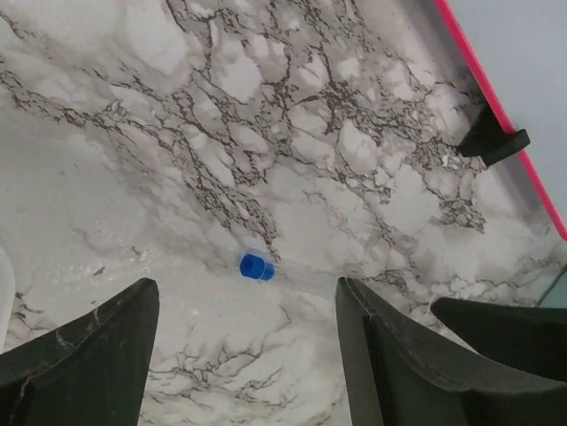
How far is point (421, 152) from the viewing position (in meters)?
0.311

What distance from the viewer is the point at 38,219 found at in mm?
195

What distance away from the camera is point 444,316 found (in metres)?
0.268

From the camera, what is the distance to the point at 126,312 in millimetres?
109

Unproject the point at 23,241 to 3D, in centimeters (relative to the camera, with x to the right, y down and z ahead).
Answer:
(-11.4, 1.3, 19.4)

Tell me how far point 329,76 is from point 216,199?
0.304 ft

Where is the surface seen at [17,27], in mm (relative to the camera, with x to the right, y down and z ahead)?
(-102, -71, 172)

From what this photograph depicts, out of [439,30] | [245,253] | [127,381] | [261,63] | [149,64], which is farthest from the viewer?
[439,30]

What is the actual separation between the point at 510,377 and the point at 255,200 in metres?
0.192

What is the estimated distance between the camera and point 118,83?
19.7 cm

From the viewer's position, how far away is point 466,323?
260 millimetres

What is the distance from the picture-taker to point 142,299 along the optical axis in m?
0.124

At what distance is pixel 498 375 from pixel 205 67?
0.612 ft

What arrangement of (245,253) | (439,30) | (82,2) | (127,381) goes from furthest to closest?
(439,30) → (245,253) → (82,2) → (127,381)

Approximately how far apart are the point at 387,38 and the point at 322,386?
239 mm

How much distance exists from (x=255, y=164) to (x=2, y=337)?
0.473 feet

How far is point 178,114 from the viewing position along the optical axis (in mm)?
215

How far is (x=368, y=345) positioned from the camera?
0.105 metres

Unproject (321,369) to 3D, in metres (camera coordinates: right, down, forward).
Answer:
(0.027, 0.113, 0.323)

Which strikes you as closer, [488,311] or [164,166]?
[164,166]

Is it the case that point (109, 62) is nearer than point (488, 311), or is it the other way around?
point (109, 62)

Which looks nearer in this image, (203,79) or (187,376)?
(203,79)

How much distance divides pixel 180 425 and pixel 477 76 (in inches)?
10.91
